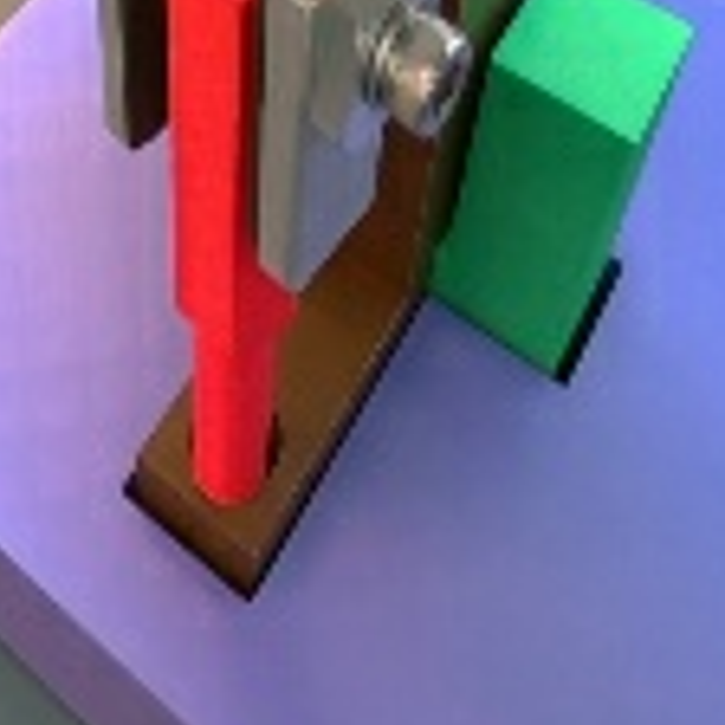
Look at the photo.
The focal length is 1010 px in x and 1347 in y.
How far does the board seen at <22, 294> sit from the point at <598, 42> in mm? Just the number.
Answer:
132
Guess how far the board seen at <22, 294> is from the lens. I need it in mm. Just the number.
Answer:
230
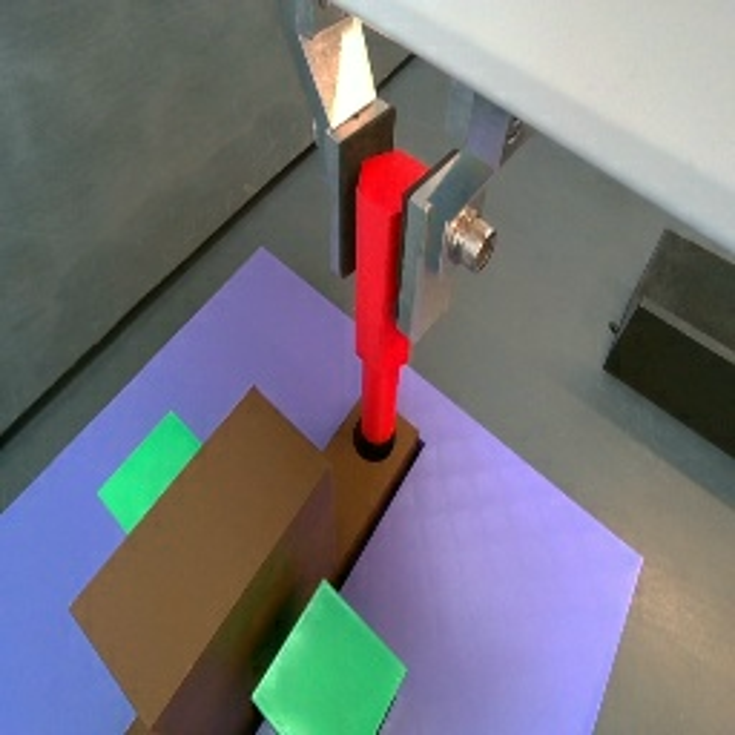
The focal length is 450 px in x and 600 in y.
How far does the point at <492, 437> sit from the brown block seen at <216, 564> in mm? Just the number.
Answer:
147
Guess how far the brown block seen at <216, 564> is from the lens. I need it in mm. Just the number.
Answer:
106
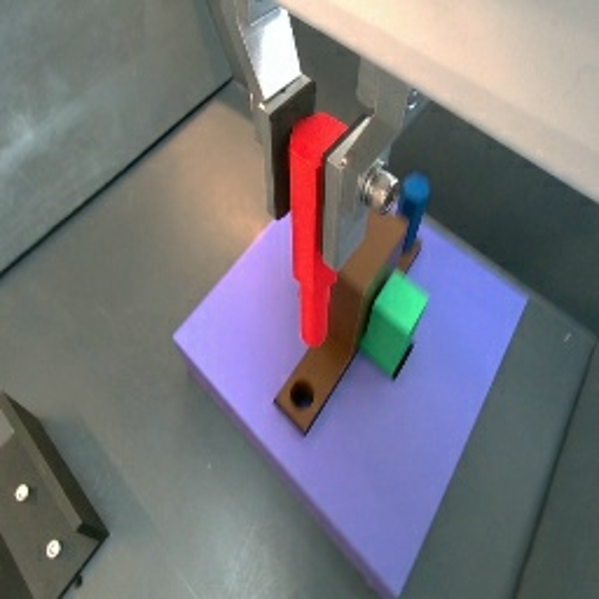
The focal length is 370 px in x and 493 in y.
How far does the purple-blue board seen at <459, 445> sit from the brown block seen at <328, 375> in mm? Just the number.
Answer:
108
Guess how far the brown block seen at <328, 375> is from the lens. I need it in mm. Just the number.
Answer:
292
